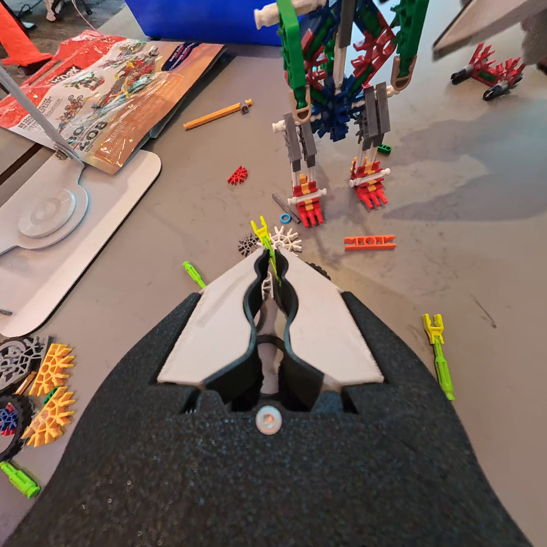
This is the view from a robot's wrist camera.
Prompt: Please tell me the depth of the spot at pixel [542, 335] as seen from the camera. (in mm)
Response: The depth is 144 mm.

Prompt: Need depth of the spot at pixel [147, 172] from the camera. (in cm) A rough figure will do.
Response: Roughly 26 cm from the viewpoint.

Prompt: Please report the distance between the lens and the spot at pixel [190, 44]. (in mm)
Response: Roughly 326 mm from the viewpoint.

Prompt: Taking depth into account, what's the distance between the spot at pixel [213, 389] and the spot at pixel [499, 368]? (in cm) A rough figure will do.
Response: roughly 18 cm

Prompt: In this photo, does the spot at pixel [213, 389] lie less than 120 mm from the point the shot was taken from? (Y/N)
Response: Y

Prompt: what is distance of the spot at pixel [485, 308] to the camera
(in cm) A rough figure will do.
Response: Approximately 16 cm.

